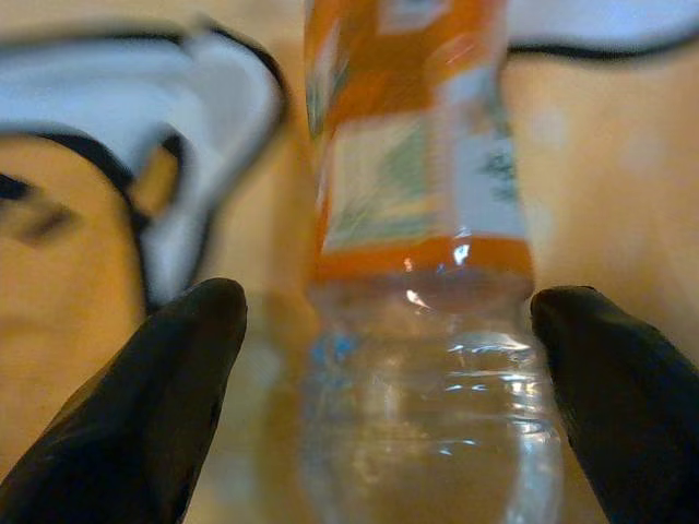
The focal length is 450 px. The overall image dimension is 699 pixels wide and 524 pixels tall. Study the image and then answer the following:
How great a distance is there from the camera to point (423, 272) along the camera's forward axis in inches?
3.29

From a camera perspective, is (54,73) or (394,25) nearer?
(394,25)

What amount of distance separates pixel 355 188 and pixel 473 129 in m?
0.026

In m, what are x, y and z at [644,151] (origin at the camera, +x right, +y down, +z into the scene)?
(0.082, -0.030, 0.124)

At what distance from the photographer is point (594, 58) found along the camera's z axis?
13.3cm

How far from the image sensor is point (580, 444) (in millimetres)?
82

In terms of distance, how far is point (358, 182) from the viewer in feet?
0.293

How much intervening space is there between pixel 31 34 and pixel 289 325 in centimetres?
13.4

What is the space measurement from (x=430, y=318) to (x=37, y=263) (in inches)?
4.05

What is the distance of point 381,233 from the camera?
8.5 cm

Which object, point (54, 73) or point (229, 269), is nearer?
point (229, 269)

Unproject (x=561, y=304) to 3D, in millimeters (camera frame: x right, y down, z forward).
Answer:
(41, 9, 88)

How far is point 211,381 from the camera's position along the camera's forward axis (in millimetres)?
81

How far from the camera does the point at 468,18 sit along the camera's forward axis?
9.6 cm

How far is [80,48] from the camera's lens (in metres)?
0.145

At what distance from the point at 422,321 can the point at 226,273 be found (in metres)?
0.057

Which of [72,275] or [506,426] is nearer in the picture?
[506,426]

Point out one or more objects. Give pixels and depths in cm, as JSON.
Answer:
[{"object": "orange label", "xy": [424, 186], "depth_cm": 8.5}]
